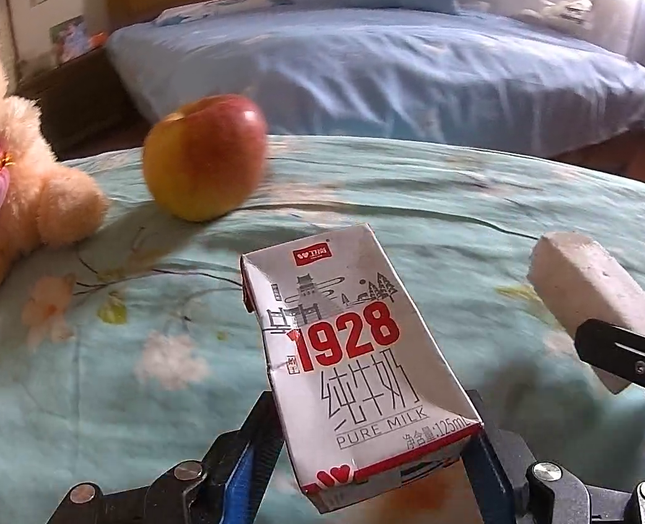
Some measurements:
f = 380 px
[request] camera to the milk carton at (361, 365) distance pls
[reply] Roughly 3.8 inches.
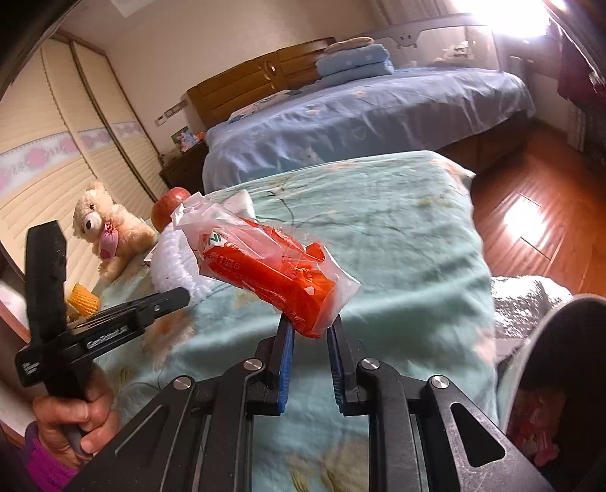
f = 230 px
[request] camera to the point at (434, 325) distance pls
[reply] Roughly 4.8 inches.
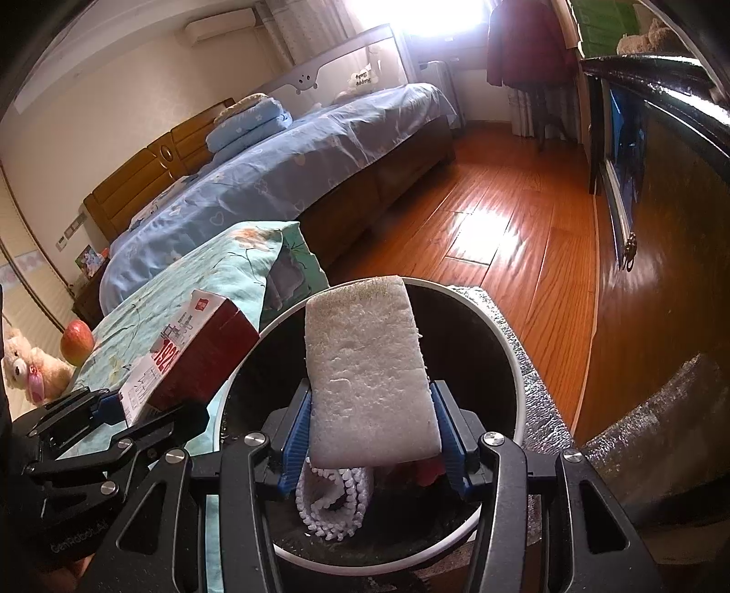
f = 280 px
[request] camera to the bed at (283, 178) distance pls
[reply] Roughly 27.6 inches.
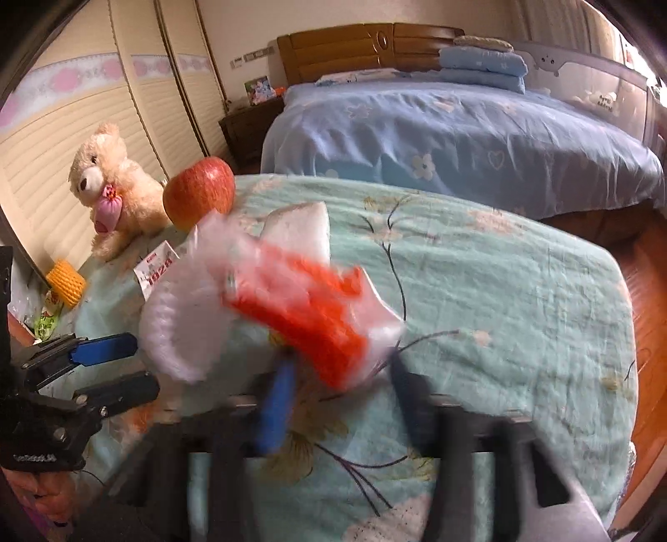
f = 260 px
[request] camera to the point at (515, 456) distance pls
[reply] Roughly 1.8 inches.
